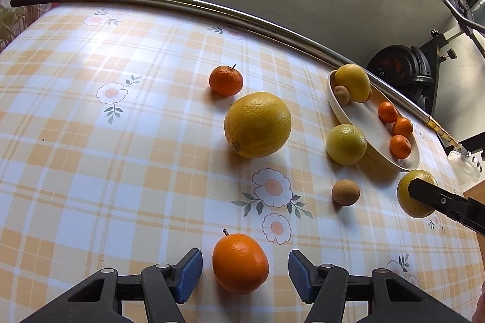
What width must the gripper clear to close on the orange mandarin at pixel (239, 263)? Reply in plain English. About 3.6 centimetres across.
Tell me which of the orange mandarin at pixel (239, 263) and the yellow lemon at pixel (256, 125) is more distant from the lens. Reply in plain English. That would be the yellow lemon.
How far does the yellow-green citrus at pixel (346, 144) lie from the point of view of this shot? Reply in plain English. Estimated at 24.6 centimetres.
